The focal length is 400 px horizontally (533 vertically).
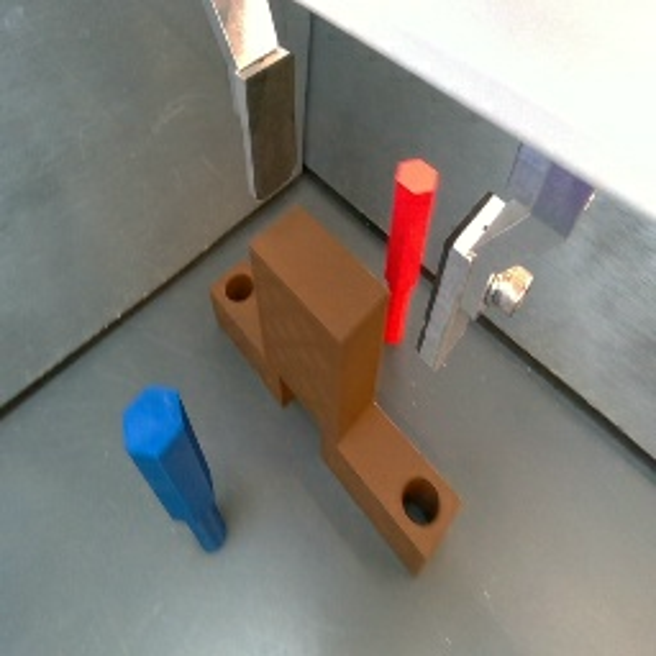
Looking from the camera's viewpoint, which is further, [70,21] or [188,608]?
[70,21]

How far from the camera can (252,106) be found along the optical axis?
147 millimetres

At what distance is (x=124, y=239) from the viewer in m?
0.28

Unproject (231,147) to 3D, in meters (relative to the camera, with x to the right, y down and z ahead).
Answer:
(-0.072, -0.112, 0.326)

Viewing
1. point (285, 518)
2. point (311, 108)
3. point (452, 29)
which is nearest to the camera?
point (452, 29)

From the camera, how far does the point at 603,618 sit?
0.664ft

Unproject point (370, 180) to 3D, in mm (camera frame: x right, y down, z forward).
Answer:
(41, -93, 332)

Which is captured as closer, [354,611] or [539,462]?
[354,611]

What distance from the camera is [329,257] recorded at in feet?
0.59

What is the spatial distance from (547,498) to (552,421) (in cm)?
4.1

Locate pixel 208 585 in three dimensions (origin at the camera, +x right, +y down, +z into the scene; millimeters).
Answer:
(-59, 101, 210)

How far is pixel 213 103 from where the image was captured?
315mm

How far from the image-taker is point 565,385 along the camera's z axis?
267mm

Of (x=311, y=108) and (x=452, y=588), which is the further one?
(x=311, y=108)

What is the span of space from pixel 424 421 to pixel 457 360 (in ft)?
0.15

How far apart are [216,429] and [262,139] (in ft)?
0.48

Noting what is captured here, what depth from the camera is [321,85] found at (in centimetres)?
35.5

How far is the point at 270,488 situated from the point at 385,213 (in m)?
0.19

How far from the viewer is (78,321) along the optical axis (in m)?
0.27

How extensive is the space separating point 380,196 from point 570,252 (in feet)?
0.46

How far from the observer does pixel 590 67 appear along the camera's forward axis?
6.0cm

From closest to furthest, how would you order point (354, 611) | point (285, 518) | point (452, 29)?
point (452, 29), point (354, 611), point (285, 518)

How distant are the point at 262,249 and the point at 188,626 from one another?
147 mm
